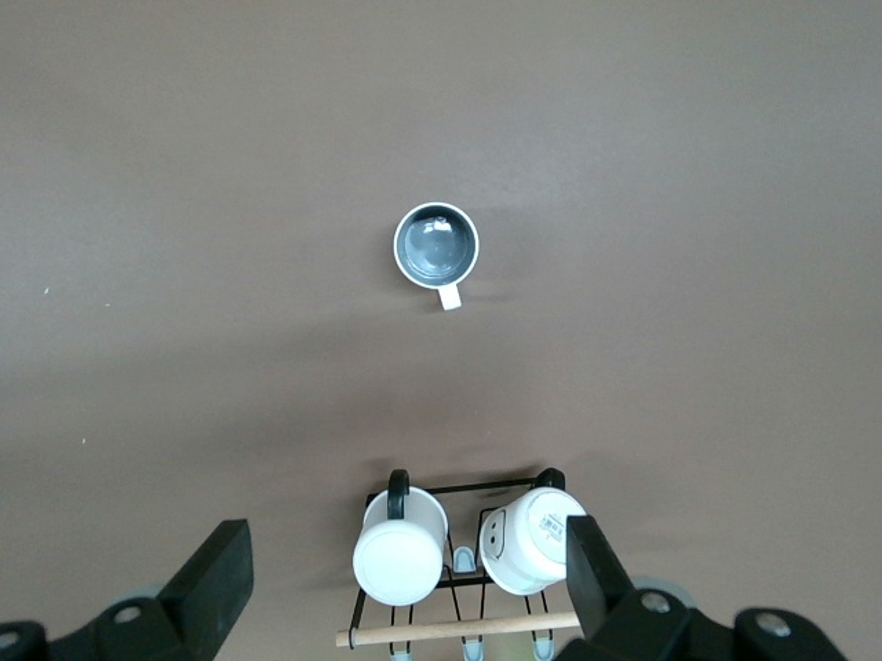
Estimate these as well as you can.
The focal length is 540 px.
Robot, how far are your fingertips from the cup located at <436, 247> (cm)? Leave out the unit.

43.9

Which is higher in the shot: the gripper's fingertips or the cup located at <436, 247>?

the cup located at <436, 247>

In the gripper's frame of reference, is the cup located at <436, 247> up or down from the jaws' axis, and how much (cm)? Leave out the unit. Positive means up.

10.3

